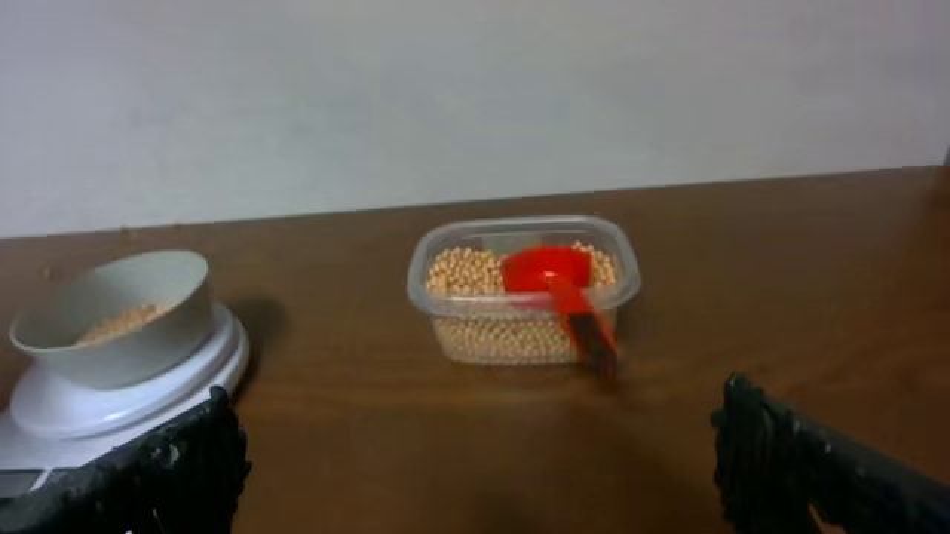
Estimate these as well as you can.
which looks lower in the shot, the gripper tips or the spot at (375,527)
The spot at (375,527)

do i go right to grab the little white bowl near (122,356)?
No

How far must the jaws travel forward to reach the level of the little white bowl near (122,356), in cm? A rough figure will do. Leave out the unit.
17

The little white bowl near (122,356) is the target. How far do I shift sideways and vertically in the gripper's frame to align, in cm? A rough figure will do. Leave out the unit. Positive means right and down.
-22, 10

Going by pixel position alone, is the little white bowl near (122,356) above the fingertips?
Yes

